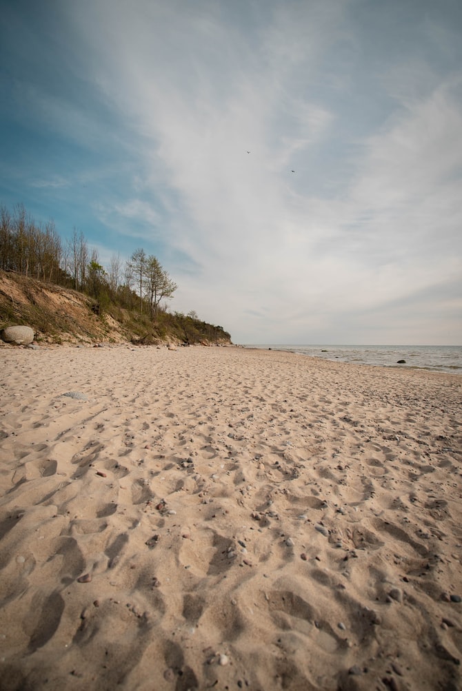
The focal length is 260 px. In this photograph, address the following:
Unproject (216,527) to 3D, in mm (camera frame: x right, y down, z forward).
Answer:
(-145, 1776, 2529)

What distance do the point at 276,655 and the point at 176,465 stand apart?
2326 millimetres

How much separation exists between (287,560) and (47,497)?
2.53 m

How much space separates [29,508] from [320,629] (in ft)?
8.93

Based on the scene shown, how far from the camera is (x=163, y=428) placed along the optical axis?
190 inches

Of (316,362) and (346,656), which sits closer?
(346,656)

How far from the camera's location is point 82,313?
74.8 ft

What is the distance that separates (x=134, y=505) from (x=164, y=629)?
1.32 metres

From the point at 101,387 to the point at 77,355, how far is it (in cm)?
783

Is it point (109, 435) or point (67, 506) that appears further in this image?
point (109, 435)

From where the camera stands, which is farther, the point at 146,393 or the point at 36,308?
the point at 36,308

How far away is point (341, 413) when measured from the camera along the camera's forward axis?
20.5ft

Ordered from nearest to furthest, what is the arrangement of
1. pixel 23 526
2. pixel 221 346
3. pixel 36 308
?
pixel 23 526, pixel 36 308, pixel 221 346

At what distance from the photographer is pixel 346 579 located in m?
2.05

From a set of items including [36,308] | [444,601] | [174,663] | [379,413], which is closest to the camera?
[174,663]

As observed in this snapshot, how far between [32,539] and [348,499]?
322cm

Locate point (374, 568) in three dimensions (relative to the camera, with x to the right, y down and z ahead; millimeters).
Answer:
(1204, 1871, 2172)

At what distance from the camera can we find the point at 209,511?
2.75m

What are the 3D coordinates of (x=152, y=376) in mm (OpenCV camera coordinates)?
(-2874, 1129, 9438)

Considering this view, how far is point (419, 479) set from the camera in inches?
141

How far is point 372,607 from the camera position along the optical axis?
184 centimetres

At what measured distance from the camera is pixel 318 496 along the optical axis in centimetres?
309

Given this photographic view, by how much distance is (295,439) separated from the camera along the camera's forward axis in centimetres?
461
